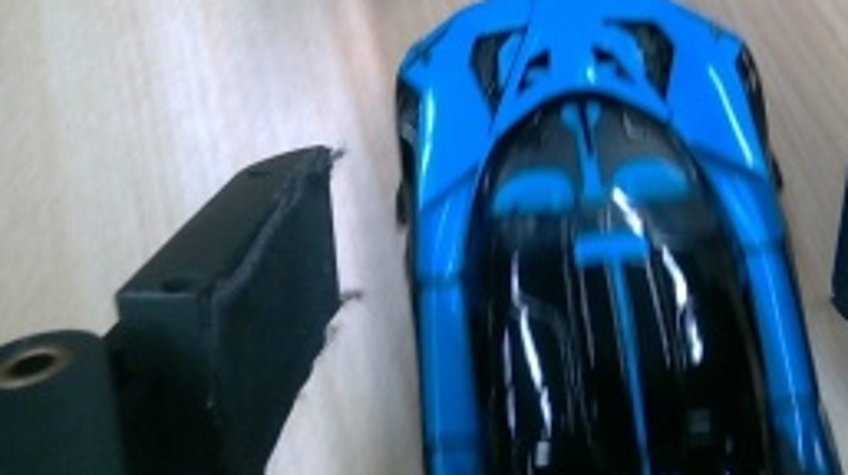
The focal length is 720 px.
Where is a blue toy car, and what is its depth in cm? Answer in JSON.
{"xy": [625, 404], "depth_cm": 9.9}
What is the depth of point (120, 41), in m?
0.160
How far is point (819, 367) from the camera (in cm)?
13.5
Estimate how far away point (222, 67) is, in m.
0.158
